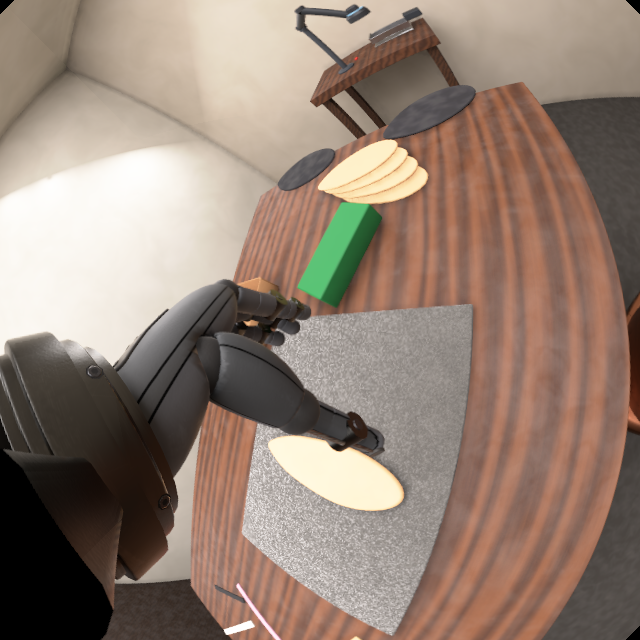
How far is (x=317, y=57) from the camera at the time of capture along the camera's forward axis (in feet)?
3.353

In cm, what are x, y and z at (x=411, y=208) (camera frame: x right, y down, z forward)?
(16.7, -20.4, 44.0)

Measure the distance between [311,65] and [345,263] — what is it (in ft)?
5.110

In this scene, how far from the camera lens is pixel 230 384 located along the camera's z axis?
0.075m

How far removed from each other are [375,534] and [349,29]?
194.3 cm

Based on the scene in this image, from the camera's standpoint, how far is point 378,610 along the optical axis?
0.228m

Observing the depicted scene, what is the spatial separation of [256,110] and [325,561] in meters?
2.277

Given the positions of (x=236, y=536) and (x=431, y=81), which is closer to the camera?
(x=236, y=536)

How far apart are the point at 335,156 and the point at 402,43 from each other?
73.7 centimetres

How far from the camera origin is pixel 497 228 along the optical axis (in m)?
0.317

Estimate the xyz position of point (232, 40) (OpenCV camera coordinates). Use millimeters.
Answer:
(-519, -1658, 890)

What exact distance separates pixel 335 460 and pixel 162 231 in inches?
70.86

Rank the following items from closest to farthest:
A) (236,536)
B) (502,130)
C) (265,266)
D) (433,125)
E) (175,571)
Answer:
(502,130)
(433,125)
(236,536)
(265,266)
(175,571)

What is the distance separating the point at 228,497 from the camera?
21.97 inches

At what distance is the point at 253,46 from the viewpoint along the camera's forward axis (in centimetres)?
94.7

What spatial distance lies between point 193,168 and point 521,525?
7.849 feet

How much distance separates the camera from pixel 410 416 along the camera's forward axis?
1.091 feet

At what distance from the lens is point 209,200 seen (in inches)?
70.63

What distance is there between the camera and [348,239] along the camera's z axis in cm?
45.6

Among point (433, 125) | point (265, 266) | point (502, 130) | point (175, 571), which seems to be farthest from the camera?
point (175, 571)

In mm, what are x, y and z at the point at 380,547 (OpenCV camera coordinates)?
(88, 331, 282)

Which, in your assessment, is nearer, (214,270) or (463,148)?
(463,148)
